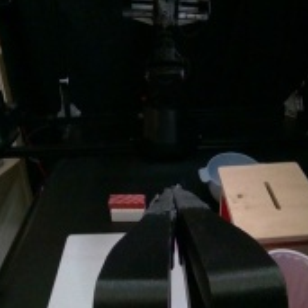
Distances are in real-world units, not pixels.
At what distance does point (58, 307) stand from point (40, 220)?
186mm

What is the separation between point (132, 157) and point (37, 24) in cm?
45.1

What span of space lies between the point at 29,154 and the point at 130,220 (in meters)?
0.373

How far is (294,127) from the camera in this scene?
0.877 metres

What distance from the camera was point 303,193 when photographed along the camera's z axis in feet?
1.564

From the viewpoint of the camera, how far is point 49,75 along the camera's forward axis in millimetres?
939

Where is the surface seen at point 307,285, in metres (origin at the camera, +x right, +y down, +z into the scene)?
(0.208, 0.134, 0.370)

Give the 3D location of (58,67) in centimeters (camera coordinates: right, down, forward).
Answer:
(-31.2, -21.1, 93.5)

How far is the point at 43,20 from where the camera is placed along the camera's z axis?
2.912ft

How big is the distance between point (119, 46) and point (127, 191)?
0.424m

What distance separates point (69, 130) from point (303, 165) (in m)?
0.683

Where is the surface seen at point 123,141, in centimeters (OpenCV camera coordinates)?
(-8.6, -2.6, 80.0)

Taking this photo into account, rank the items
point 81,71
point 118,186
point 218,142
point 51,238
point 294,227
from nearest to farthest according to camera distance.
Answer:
point 294,227 < point 51,238 < point 118,186 < point 218,142 < point 81,71

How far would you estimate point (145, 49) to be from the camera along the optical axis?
3.027 feet

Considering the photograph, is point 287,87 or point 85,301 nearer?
point 85,301

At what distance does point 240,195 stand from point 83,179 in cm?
38.0

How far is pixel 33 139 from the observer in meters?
0.900

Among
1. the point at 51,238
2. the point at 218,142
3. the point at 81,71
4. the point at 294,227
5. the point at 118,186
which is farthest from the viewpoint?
the point at 81,71

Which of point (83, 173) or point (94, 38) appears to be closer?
point (83, 173)

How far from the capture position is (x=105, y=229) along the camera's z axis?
56.2cm

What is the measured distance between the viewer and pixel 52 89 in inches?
37.69

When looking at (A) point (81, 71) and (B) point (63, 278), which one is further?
(A) point (81, 71)

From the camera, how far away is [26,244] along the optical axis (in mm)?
538
